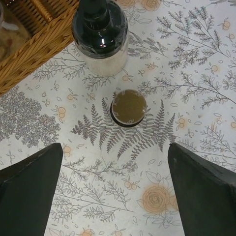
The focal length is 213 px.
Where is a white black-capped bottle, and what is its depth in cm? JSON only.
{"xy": [100, 34], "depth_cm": 20.6}
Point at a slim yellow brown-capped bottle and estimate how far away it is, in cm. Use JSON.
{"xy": [129, 107], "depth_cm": 16.9}
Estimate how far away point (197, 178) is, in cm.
9.5
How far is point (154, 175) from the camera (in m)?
0.32
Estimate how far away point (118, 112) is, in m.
0.17
